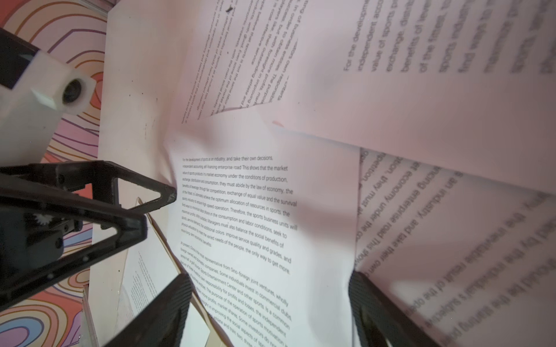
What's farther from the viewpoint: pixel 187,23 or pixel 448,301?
Looks like pixel 187,23.
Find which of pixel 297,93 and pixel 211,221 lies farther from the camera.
Pixel 211,221 is deeper.
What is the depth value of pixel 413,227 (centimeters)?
It's about 8.3 centimeters away.
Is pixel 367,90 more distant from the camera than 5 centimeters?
Yes.
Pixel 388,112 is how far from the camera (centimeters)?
9.0 centimeters or so.
